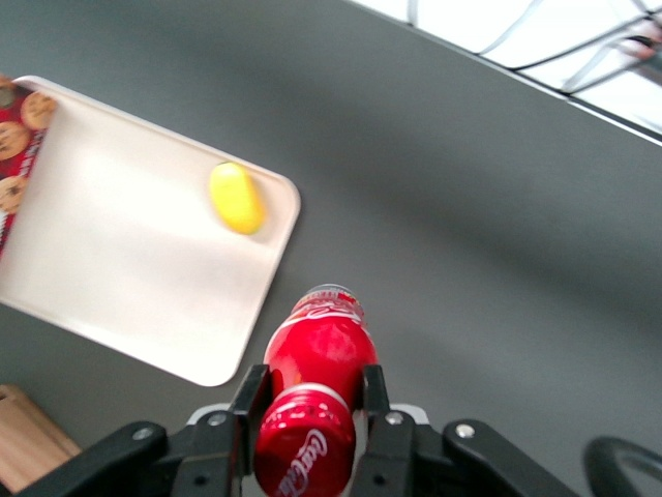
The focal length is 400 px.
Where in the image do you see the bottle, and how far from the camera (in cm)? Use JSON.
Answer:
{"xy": [313, 381], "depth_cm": 13.2}

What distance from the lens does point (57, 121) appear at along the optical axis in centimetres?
48.0

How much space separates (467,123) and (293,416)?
0.430 m

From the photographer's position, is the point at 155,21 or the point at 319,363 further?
the point at 155,21

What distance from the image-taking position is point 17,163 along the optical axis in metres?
0.466

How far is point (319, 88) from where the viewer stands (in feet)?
1.526

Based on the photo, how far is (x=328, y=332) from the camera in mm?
156

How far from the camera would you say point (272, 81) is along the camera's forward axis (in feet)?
1.532

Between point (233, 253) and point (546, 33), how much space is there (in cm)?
44.5

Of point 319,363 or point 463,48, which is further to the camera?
point 463,48

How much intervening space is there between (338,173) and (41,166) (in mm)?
364

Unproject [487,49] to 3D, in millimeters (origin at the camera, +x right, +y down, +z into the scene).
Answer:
(176, -232, 458)

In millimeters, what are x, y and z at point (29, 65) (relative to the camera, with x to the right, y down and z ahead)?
(-371, -222, 478)

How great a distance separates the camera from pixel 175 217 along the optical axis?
0.480 metres

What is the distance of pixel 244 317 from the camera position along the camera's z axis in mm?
481

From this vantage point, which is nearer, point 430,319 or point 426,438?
point 426,438

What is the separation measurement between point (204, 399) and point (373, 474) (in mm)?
464

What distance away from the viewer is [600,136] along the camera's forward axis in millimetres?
454
